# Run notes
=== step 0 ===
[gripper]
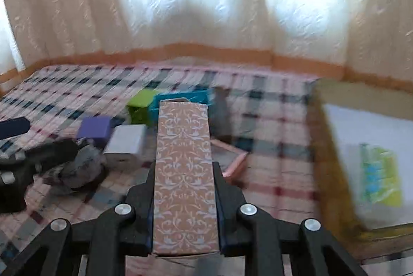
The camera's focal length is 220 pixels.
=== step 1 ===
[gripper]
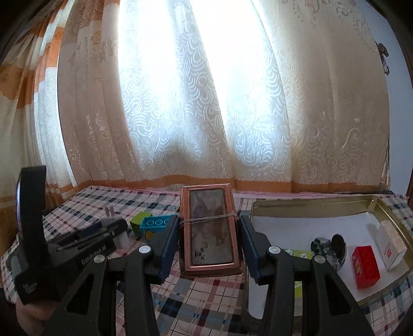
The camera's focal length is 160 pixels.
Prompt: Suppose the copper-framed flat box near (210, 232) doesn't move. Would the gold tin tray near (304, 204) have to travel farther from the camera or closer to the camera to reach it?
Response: closer

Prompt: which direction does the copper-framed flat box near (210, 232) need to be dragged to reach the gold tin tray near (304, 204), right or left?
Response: right

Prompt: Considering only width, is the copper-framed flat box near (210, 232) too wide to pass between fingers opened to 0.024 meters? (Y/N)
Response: Y

